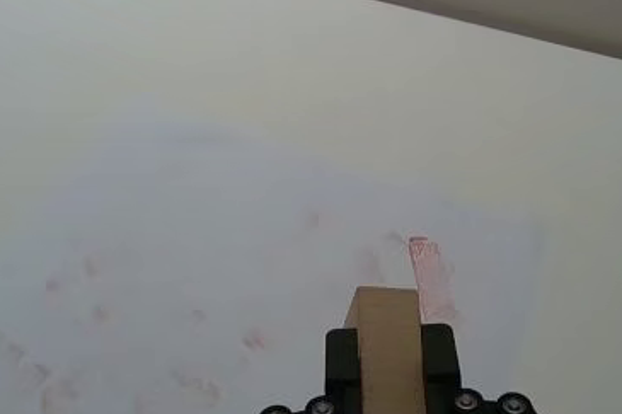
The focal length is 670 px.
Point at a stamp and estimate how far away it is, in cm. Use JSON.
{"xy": [385, 377], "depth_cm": 17.9}
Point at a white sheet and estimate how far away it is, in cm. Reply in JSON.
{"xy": [218, 261], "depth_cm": 30.6}
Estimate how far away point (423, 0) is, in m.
0.421
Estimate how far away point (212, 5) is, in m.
0.419
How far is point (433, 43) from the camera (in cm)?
40.4
